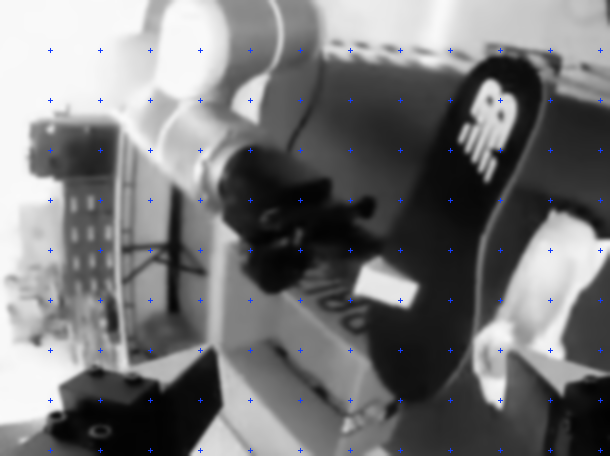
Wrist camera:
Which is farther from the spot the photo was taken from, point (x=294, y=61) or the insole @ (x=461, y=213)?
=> Point (x=294, y=61)
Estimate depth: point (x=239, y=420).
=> Approx. 305.5 cm
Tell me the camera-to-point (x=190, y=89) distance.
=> Approx. 35.4 cm
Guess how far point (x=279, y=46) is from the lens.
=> Approx. 36.1 cm
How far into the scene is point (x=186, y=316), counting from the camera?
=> Approx. 358.1 cm
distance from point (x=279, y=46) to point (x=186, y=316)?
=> Approx. 354.6 cm
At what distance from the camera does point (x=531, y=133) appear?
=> Approx. 19.5 cm
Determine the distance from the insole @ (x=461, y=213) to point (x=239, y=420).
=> Approx. 332.7 cm
